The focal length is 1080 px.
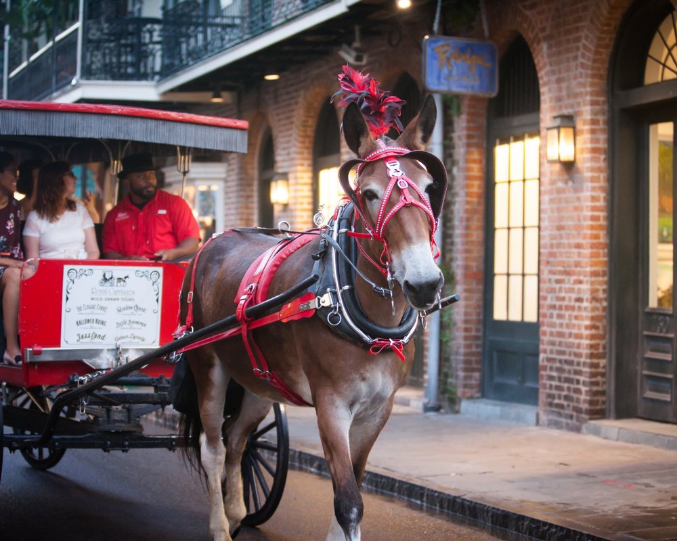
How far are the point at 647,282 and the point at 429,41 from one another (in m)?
3.18

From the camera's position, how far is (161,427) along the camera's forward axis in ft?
38.7

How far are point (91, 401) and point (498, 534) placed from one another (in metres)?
2.81

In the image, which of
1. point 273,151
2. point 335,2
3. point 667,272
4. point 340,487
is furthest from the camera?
point 273,151

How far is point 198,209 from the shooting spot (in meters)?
19.3

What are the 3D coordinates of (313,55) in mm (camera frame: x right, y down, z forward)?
(-356, -3012, 15078)

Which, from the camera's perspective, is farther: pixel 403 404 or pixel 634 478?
pixel 403 404

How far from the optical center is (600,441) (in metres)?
9.70

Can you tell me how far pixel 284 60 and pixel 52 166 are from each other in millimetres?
7830

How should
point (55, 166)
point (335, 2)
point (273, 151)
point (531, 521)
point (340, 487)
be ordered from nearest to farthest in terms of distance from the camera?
point (340, 487) → point (531, 521) → point (55, 166) → point (335, 2) → point (273, 151)

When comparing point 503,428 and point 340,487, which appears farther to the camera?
point 503,428

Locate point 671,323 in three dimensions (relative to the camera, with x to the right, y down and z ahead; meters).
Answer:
(3.03, 0.48, 9.80)

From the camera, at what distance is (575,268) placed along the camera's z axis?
10289mm

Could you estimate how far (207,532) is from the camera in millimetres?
6863

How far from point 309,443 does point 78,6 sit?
559 inches

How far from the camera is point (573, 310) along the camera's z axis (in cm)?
1032

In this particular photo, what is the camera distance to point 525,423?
10.9m

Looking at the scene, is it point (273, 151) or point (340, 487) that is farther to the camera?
point (273, 151)

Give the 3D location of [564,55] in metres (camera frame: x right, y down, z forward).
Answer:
(2.19, -2.09, 10.42)

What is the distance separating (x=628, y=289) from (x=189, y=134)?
15.6 feet

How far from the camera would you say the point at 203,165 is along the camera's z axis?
745 inches

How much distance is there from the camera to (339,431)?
4.88m

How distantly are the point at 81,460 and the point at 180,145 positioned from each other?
133 inches
